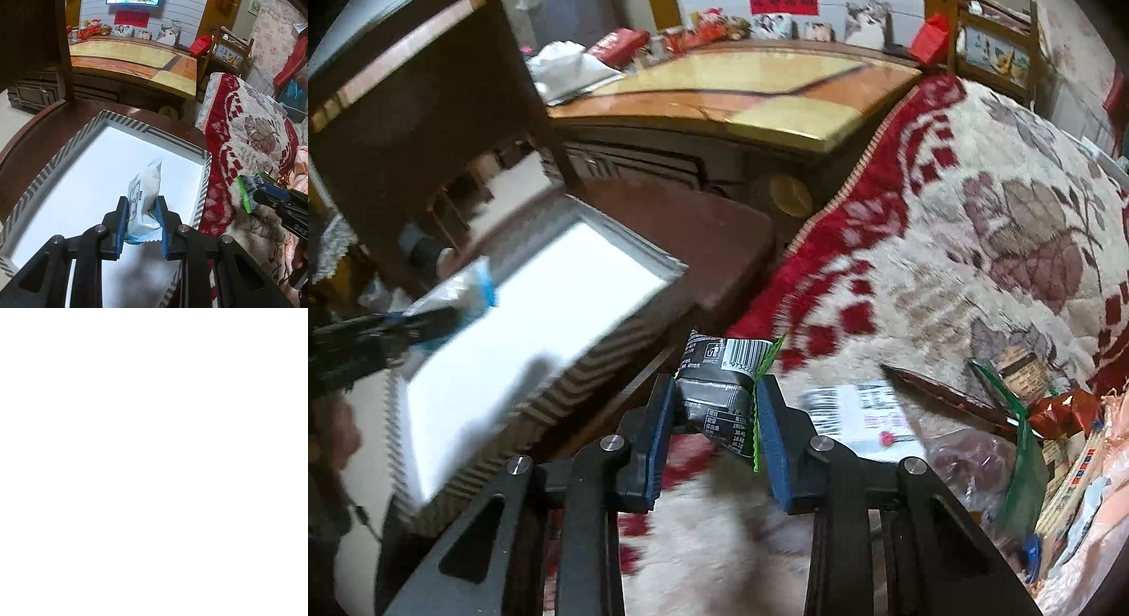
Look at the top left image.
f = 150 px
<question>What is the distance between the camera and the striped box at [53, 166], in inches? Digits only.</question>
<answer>7.0</answer>
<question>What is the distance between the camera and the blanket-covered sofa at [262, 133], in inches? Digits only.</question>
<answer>16.4</answer>
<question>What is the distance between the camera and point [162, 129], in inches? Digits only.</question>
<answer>12.5</answer>
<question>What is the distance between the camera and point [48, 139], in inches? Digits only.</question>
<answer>9.5</answer>
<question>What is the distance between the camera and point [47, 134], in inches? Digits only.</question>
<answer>9.8</answer>
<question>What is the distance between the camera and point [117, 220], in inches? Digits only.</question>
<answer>3.2</answer>
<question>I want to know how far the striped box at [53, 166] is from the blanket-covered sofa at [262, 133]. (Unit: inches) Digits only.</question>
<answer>23.6</answer>
